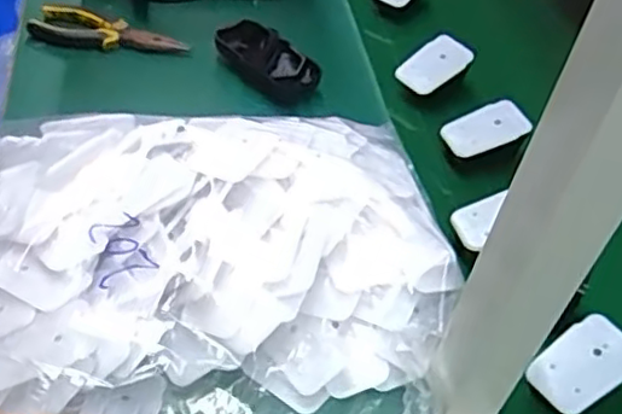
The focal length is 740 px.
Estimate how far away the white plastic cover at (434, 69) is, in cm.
70.0
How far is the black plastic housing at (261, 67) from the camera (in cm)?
69.3
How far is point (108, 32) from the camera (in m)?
0.709
